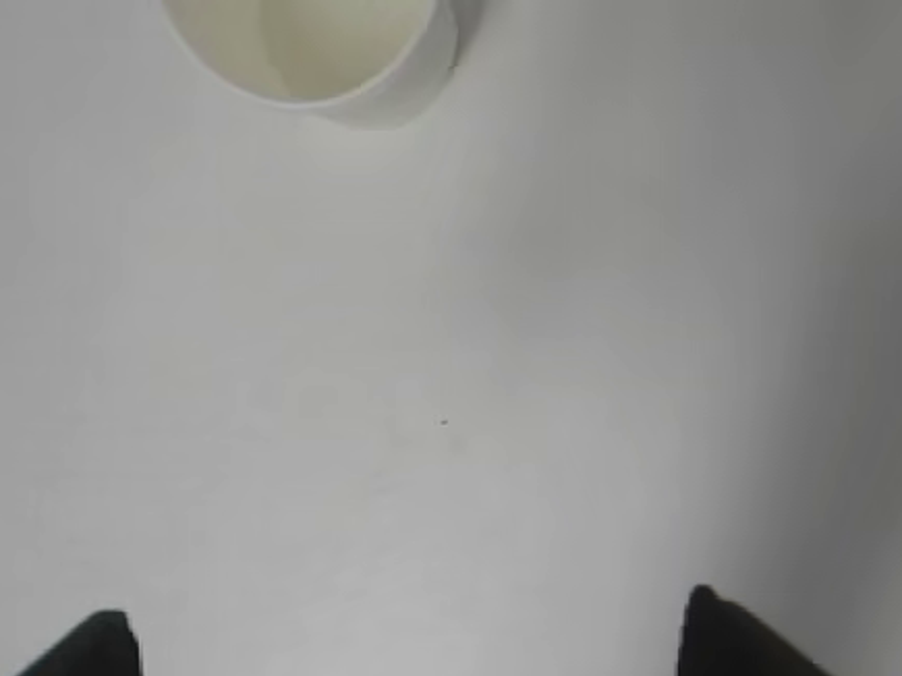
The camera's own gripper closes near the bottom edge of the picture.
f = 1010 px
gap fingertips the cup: 24 cm
